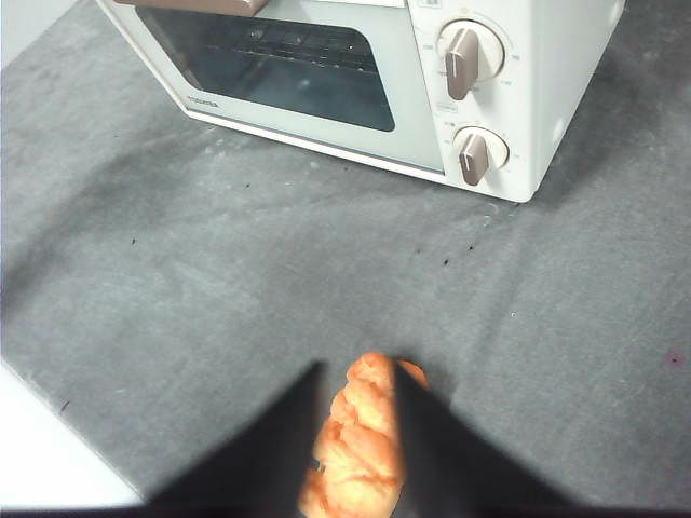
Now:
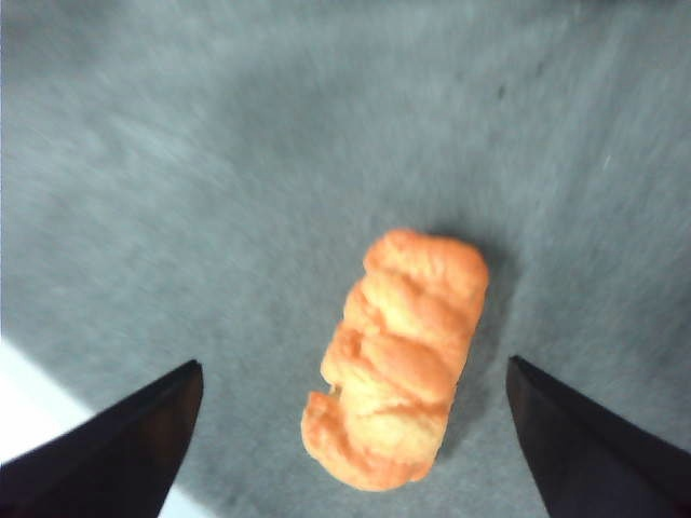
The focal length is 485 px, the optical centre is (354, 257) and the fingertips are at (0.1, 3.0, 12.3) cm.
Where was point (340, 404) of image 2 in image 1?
[324, 476]
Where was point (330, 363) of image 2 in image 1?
[319, 444]
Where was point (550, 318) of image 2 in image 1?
[474, 421]
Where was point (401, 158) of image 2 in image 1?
[378, 303]
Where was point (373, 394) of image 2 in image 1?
[345, 466]
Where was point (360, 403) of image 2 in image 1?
[337, 473]
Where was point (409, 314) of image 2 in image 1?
[374, 410]
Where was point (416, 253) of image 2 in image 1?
[381, 368]
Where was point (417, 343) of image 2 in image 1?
[377, 431]
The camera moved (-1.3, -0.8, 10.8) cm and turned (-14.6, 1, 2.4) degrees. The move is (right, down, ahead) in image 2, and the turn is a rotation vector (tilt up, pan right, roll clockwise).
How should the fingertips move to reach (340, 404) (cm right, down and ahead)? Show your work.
Match in image 1: (324, 476)
Lens distortion: small
Corrected for the turn = (324, 476) rotated by (14.6, -1, -2.4) degrees = (324, 341)
Shift in y = 341 - 404 = -63 px
Pixels from centre = 341 - 257 = 84 px
Depth = (focal length * move down - pixels from centre * move ahead) / shift = (485 * (-0.8) - 84 * 10.8) / (-63) = (-388 - 907.2) / (-63) = -1295.2 / (-63) = 20.6 cm
Right of the camera = (x - centre x) * depth / focal length = (340 - 354) * 20.6 / 485 = -0.6 cm
Down from the camera = (y - centre y) * depth / focal length = (404 - 257) * 20.6 / 485 = 6.2 cm
From the fingertips = (right, down, depth) - fingertips = (-0.6, 6.2, 20.6) - (0.1, 3.0, 12.3) = (-0.7, 3.2, 8.3) cm
Between the fingers? no
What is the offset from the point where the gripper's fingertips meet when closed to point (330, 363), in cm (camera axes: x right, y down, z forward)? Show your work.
Match in image 1: (319, 444)
Lens distortion: small
Corrected for the turn = (319, 444) rotated by (14.6, -1, -2.4) degrees = (318, 314)
Shift in y = 314 - 363 = -49 px
Pixels from centre = 314 - 257 = 57 px
Depth = (focal length * move down - pixels from centre * move ahead) / shift = (485 * (-0.8) - 57 * 10.8) / (-49) = (-388 - 615.6) / (-49) = -1003.6 / (-49) = 20.5 cm
Right of the camera = (x - centre x) * depth / focal length = (330 - 354) * 20.5 / 485 = -1.0 cm
Down from the camera = (y - centre y) * depth / focal length = (363 - 257) * 20.5 / 485 = 4.5 cm
From the fingertips = (right, down, depth) - fingertips = (-1.0, 4.5, 20.5) - (0.1, 3.0, 12.3) = (-1.1, 1.5, 8.2) cm
Between the fingers? no
